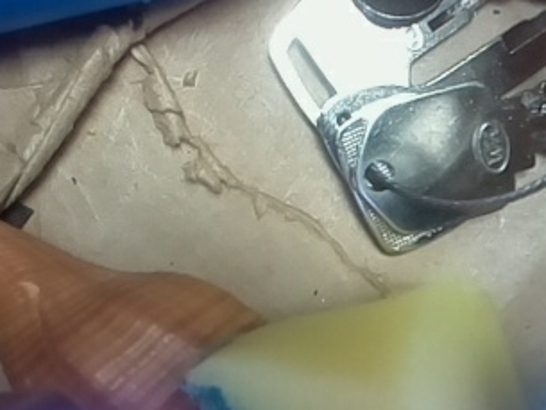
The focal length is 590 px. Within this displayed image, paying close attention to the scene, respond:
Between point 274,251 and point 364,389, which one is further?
point 274,251

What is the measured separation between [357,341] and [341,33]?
0.055 m

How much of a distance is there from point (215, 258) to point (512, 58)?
0.204ft

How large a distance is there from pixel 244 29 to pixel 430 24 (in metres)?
0.032

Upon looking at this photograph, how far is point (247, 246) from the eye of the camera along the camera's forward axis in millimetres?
100

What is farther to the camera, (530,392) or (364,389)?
(530,392)

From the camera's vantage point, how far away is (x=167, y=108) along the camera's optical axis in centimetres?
10.0

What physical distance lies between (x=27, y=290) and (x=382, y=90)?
6.5cm

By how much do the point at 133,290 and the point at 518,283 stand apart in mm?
65

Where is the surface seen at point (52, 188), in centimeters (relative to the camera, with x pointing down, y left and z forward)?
(-0.3, 3.7, 10.0)

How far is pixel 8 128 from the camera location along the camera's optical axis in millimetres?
100

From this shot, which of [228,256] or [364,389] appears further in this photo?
[228,256]

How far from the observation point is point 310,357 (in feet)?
0.226

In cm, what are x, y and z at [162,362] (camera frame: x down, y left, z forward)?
(2.1, 1.5, 7.9)

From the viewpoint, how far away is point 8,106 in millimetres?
100

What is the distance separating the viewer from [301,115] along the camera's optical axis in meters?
0.101

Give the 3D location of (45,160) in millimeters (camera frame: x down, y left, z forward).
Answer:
(-8, 38, 100)

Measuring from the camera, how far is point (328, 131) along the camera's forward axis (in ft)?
0.331

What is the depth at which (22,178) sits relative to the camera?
0.100 meters

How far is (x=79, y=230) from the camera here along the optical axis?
10.0cm
